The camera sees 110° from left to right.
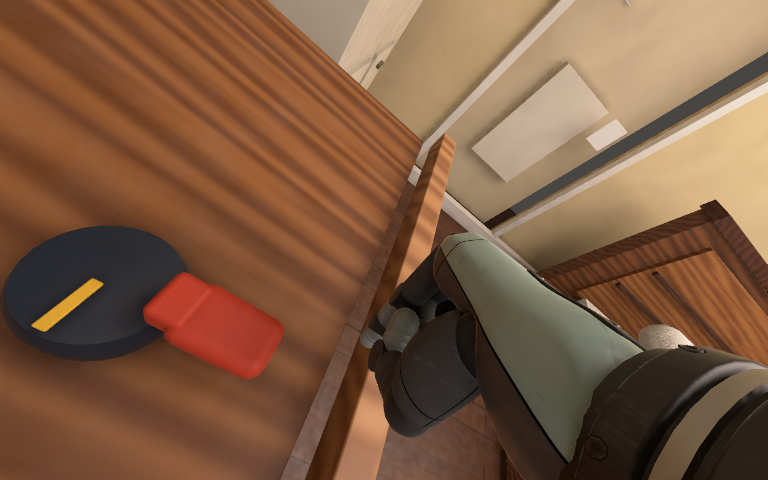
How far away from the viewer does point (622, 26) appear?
1.42m

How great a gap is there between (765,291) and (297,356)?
2.45 m

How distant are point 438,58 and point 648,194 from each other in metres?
1.64

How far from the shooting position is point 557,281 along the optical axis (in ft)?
5.99

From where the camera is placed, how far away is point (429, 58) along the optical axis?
163.6 centimetres

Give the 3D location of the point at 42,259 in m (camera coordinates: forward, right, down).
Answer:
(0.138, -0.173, 0.010)

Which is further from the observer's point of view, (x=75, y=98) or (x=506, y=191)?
(x=506, y=191)

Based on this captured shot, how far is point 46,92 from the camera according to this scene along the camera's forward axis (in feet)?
0.66

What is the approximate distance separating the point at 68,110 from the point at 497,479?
194.2cm

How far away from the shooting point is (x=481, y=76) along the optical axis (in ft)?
5.32

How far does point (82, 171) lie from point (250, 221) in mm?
111

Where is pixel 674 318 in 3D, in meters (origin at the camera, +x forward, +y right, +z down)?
(1.724, 1.838, 0.497)

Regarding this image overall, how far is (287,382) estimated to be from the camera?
8.03 inches

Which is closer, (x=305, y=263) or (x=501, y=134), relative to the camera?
(x=305, y=263)

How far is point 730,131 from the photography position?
4.821 ft

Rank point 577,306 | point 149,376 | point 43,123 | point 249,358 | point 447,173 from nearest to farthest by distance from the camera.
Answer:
point 577,306, point 249,358, point 149,376, point 43,123, point 447,173

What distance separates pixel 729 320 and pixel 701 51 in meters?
1.52

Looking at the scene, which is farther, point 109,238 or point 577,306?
point 109,238

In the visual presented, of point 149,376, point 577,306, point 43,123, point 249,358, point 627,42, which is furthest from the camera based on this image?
point 627,42

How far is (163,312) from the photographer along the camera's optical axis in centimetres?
12.8

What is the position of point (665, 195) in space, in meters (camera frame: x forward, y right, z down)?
(1.780, 1.839, -0.291)

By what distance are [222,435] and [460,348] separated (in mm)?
172

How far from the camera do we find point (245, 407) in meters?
0.18
